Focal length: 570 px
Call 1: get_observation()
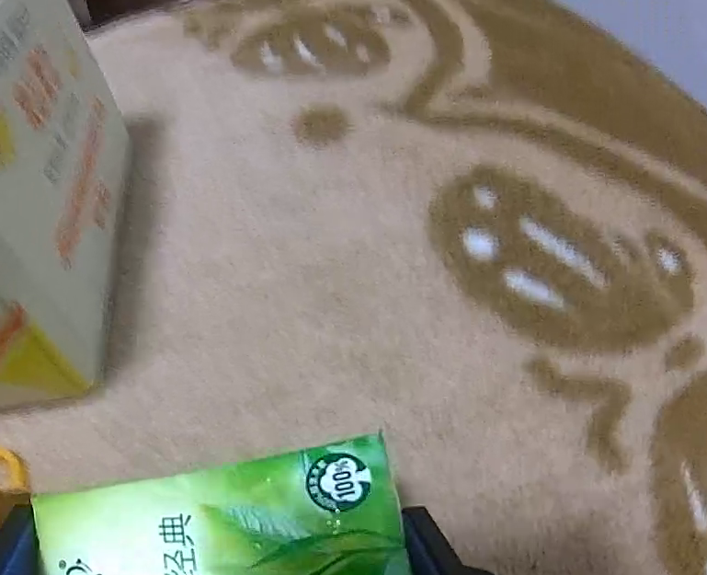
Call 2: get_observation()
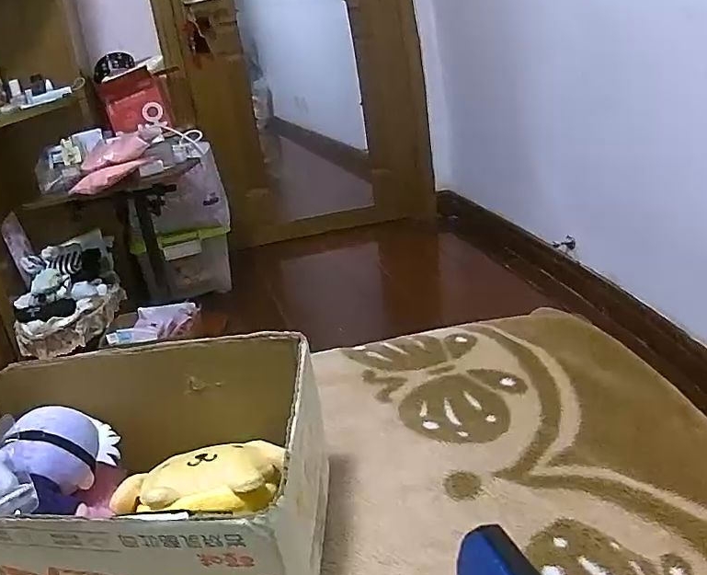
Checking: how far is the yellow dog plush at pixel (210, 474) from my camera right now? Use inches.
11.9

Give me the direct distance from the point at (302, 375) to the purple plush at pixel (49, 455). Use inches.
6.2

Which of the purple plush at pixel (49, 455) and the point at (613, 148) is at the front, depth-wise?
purple plush at pixel (49, 455)

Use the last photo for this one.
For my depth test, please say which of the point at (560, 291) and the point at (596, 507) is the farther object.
point at (560, 291)

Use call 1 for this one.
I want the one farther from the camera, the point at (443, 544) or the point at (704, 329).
point at (704, 329)

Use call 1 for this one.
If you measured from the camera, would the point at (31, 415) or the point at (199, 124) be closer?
point at (31, 415)

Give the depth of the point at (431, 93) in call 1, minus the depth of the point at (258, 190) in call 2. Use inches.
-70.5

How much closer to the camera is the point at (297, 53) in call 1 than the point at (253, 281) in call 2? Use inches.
61.5

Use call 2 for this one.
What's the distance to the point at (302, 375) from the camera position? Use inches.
11.4

